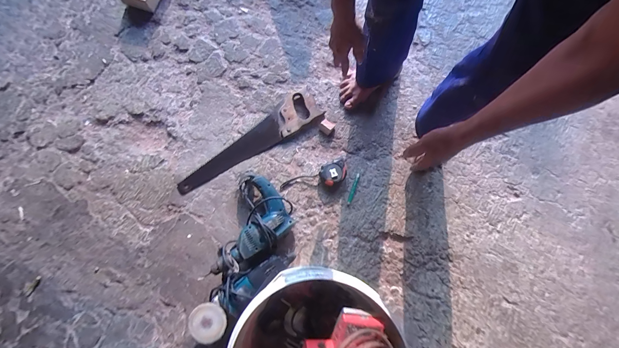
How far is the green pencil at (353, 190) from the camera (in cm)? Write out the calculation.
Edge pixels: (358, 172), (348, 205)
Physical span parallel to the image plane ≈ 10.9 cm
Apparent span = √((358 − 348)² + (205 − 172)²) = 34 px
Focal length ≈ 290 px
Depth = focal length × physical span / apparent span = 290 × 10.9 / 34 = 93.0 cm
